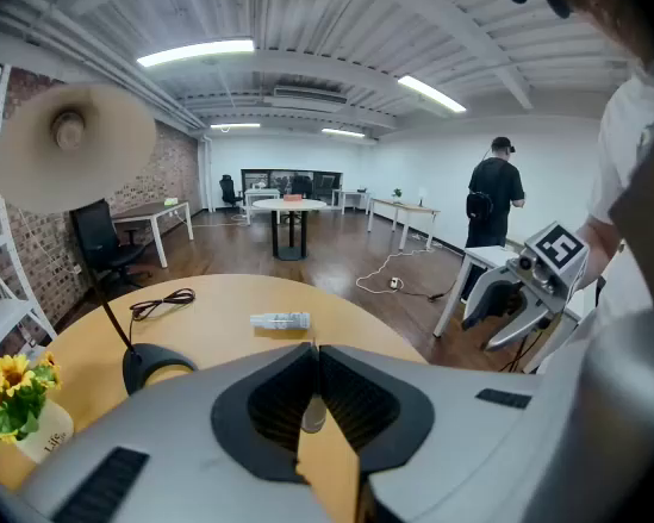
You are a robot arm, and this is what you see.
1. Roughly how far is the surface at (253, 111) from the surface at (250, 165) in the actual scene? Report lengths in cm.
170.2
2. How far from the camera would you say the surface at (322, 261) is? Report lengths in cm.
256.0
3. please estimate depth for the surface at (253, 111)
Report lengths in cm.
330.7
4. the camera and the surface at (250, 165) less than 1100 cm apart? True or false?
True
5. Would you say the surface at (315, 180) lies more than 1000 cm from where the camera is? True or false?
False
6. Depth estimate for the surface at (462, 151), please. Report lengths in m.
2.670
